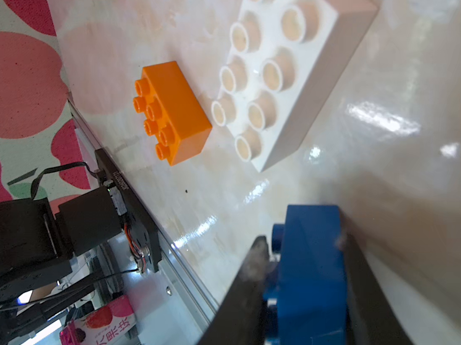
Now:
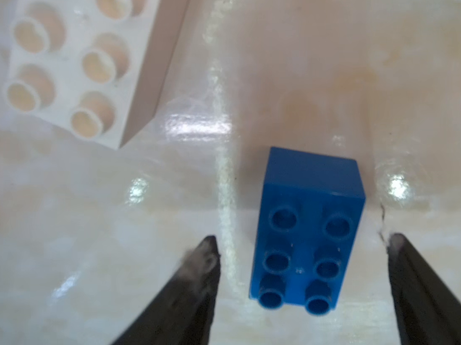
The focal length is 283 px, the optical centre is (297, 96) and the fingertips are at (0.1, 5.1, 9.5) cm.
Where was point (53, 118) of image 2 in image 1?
[232, 132]
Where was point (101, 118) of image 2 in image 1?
[251, 149]
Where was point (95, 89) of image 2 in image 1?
[253, 128]
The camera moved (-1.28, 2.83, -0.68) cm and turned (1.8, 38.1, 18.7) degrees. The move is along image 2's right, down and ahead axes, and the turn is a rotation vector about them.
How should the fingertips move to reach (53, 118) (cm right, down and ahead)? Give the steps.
Match in image 1: (232, 132)
Lens distortion: small
Without the rotation = (232, 132) rotated by (-1.8, -38.1, -18.7) degrees = (-18, 233)
Parallax in y = 233 - 118 = 115 px
Pixels from centre = 233 - 96 = 137 px
Depth = (focal length * move down - pixels from centre * move ahead) / parallax = (283 * 2.83 - 137 * (-0.68)) / 115 = (800.89 - (-93.16)) / 115 = 894.05 / 115 = 7.8 cm
Right of the camera = (x - centre x) * depth / focal length = (53 - 297) * 7.8 / 283 = -6.7 cm
Down from the camera = (y - centre y) * depth / focal length = (118 - 96) * 7.8 / 283 = 0.6 cm
Offset = (right, down, depth) - fingertips = (-6.7, 0.6, 7.8) - (0.1, 5.1, 9.5) = (-6.8, -4.5, -1.7) cm
Between the fingers? no
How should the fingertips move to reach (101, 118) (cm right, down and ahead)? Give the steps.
Match in image 1: (251, 149)
Lens distortion: small
Without the rotation = (251, 149) rotated by (-1.8, -38.1, -18.7) degrees = (30, 240)
Parallax in y = 240 - 118 = 122 px
Pixels from centre = 240 - 96 = 144 px
Depth = (focal length * move down - pixels from centre * move ahead) / parallax = (283 * 2.83 - 144 * (-0.68)) / 122 = (800.89 - (-97.92)) / 122 = 898.81 / 122 = 7.4 cm
Right of the camera = (x - centre x) * depth / focal length = (101 - 297) * 7.4 / 283 = -5.1 cm
Down from the camera = (y - centre y) * depth / focal length = (118 - 96) * 7.4 / 283 = 0.6 cm
Offset = (right, down, depth) - fingertips = (-5.1, 0.6, 7.4) - (0.1, 5.1, 9.5) = (-5.2, -4.5, -2.1) cm
Between the fingers? no
